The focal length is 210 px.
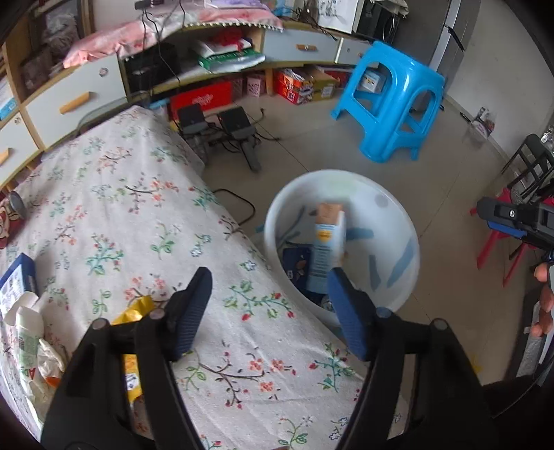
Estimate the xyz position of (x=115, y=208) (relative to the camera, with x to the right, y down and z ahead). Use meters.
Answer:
(-0.166, -0.010, 0.187)

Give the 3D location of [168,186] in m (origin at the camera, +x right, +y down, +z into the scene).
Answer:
(-0.107, -0.033, 0.208)

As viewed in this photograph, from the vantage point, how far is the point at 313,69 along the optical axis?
97.4 centimetres

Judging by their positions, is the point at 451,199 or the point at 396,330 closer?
the point at 396,330

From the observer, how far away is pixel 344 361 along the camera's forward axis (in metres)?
0.135

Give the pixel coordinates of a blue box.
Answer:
[16,280]

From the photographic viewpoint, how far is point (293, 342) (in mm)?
141

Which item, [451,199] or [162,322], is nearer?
[162,322]

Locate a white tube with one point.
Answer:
(28, 332)

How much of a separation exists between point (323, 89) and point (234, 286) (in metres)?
1.108

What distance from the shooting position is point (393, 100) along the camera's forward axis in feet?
1.959

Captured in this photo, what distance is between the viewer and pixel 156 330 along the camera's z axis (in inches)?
2.40

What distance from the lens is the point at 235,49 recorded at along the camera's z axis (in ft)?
2.095

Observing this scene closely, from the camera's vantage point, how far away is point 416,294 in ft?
1.624

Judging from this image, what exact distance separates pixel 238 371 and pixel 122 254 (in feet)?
0.472

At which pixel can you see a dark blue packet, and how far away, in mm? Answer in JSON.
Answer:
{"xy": [298, 263], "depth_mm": 321}

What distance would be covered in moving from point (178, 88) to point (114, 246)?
0.782 metres

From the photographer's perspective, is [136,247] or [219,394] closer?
[219,394]

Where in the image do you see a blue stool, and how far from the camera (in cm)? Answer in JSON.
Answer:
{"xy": [391, 104], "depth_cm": 61.1}

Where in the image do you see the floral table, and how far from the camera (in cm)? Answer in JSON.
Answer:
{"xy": [139, 215], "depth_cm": 18.7}

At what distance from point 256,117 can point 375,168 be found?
537mm

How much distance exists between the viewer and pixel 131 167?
0.712 feet

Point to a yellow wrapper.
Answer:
[135, 315]
